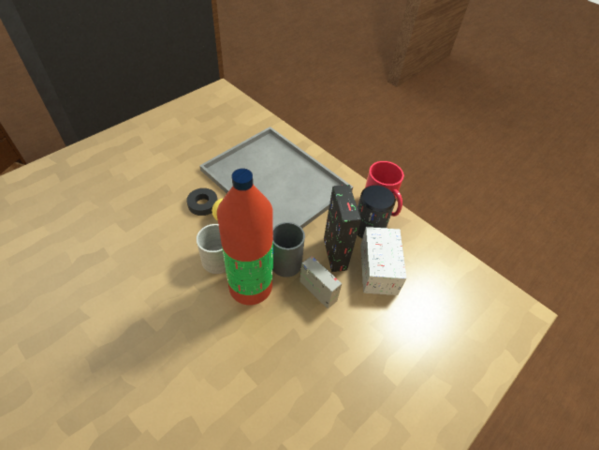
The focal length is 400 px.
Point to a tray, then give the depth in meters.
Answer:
(278,176), 1.012 meters

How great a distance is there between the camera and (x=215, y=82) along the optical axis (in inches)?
49.39

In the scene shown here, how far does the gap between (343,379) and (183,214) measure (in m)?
0.499

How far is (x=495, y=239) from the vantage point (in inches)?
79.21

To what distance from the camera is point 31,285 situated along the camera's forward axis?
792mm

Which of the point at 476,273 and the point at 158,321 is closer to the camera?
the point at 158,321

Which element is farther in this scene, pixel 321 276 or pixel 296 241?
pixel 296 241

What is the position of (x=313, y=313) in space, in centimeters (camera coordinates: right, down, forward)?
(2.7, 17.3, 78.8)

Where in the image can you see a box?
(341, 227)

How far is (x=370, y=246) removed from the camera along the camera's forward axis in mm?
814

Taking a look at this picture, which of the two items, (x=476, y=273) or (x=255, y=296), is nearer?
(x=255, y=296)

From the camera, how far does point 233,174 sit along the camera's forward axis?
57.6cm

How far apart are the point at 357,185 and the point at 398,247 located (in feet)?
0.819

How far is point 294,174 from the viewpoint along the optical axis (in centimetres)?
101.9

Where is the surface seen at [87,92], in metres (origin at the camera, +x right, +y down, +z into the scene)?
(-0.886, -0.553, 1.687)

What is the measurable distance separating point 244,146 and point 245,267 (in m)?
0.481

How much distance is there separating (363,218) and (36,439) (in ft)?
2.250

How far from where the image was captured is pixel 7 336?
0.727 m

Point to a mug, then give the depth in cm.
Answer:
[287, 258], 78.1 cm

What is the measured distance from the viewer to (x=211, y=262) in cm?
79.7
